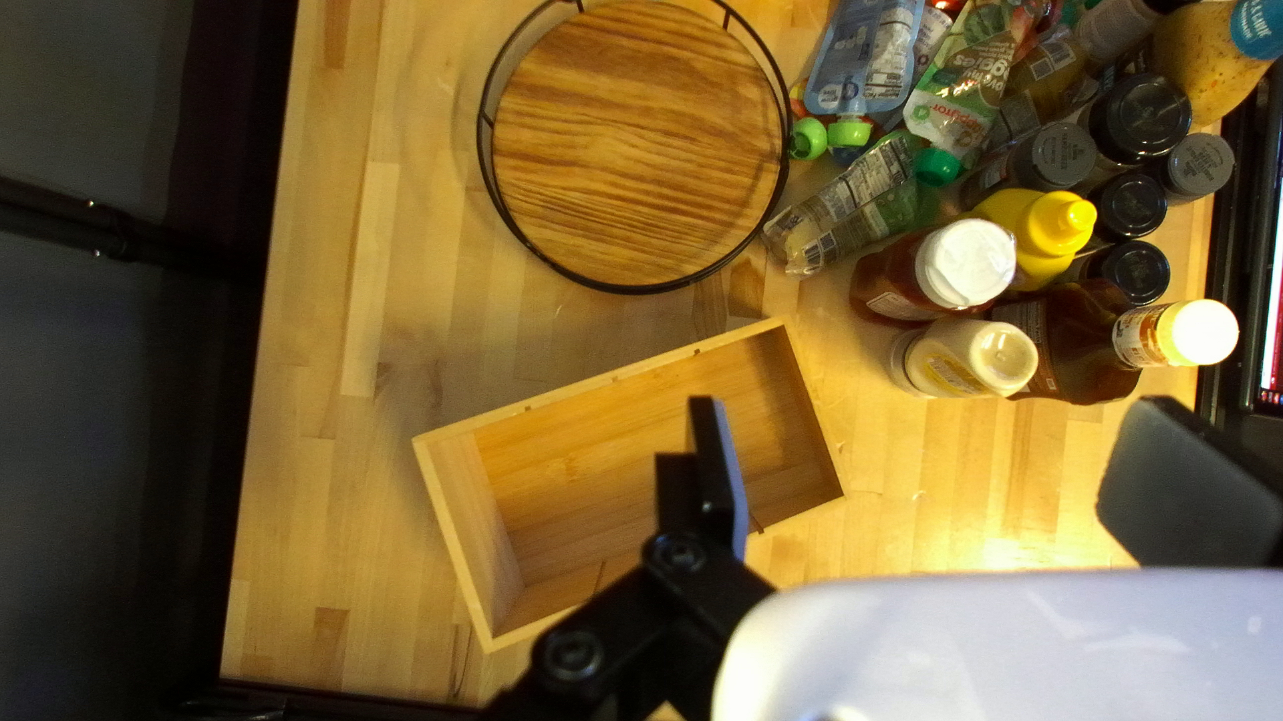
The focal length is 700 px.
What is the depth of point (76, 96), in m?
0.579
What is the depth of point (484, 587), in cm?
46.2
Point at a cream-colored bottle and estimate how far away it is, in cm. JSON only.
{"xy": [964, 359], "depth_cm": 44.0}
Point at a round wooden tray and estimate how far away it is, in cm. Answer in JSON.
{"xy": [639, 119], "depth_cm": 55.2}
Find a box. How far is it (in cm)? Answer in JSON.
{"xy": [541, 466], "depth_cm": 56.2}
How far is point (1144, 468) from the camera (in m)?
0.139
